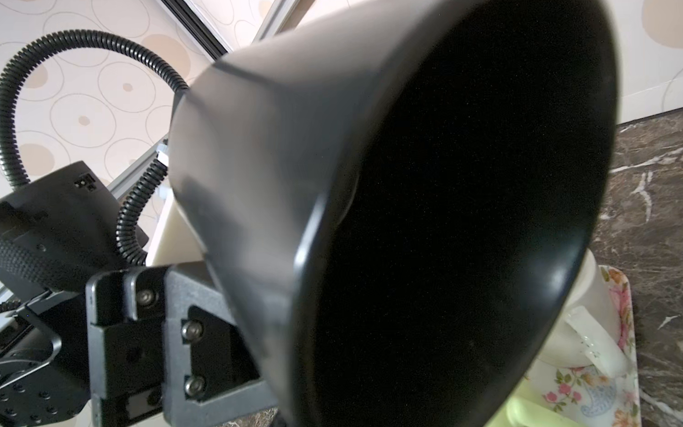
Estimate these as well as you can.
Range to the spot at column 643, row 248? 28.4 centimeters
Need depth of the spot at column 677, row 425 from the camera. 19.5 centimeters
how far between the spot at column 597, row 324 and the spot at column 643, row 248 13.8 centimeters
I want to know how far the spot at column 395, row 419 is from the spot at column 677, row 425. 26.8 centimeters
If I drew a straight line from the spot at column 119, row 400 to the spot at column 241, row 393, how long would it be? 5.6 centimeters
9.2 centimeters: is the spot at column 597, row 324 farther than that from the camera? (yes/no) yes
